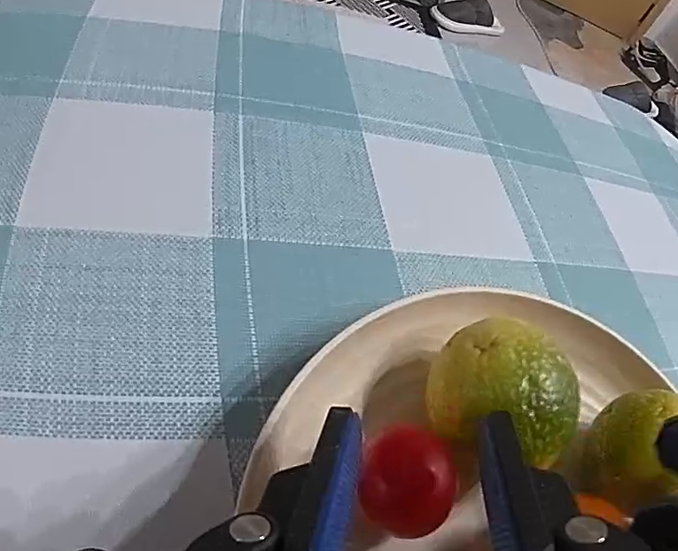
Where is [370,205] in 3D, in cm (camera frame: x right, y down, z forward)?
(1.5, -3.4, 26.6)

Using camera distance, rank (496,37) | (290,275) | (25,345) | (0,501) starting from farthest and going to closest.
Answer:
1. (496,37)
2. (290,275)
3. (25,345)
4. (0,501)

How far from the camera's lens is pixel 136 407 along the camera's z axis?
0.173m

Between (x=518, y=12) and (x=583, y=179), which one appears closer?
(x=583, y=179)

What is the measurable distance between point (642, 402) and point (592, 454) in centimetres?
2.8

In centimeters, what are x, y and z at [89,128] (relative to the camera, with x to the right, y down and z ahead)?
(-12.0, -6.8, 23.4)

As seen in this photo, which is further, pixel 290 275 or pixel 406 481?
pixel 290 275

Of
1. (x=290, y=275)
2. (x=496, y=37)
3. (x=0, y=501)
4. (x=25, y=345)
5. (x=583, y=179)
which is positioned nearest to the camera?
(x=0, y=501)

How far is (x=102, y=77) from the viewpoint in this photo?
0.837 ft

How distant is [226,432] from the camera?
179mm

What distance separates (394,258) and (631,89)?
6.486ft

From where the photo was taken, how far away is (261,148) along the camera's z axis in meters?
0.262

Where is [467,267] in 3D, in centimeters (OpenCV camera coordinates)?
(6.4, -0.4, 26.6)

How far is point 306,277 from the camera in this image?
0.749 feet

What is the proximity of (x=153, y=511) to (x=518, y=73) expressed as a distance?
1.356 feet

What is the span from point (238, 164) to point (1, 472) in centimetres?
16.9

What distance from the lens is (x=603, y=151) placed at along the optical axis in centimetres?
39.4

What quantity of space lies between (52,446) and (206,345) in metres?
0.068

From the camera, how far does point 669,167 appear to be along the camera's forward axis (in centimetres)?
43.3

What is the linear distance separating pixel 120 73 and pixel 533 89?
0.316 m

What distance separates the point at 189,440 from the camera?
6.79 inches

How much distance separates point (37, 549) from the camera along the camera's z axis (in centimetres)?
13.4

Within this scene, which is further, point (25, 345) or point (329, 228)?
point (329, 228)
